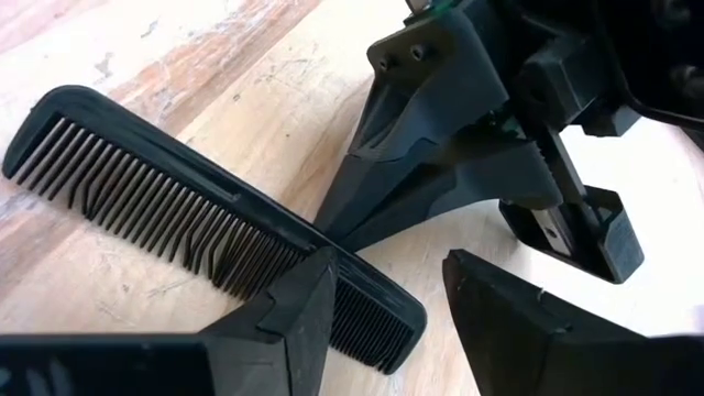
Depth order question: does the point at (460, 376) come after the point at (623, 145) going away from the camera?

No

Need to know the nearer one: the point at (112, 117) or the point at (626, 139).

The point at (112, 117)

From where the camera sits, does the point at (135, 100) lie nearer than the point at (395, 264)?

Yes

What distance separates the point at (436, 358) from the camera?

132mm

